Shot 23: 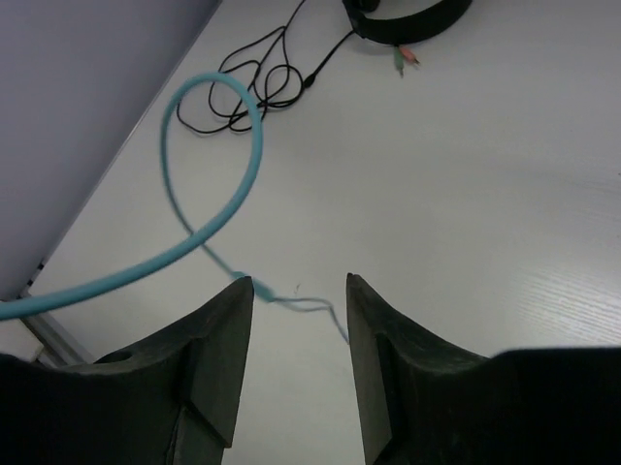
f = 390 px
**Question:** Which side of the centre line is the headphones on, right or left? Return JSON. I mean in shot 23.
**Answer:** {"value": "right"}

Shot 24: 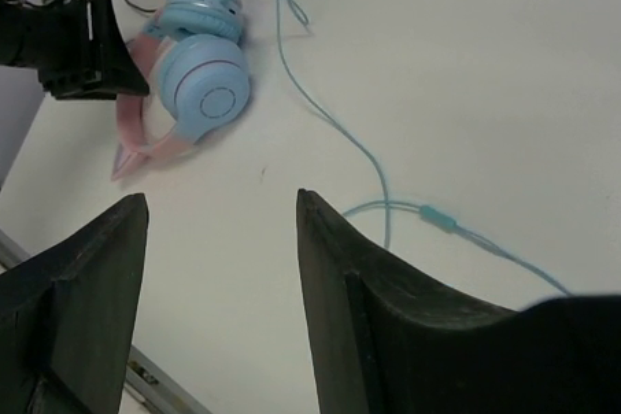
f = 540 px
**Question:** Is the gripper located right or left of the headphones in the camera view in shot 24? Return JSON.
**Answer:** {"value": "right"}

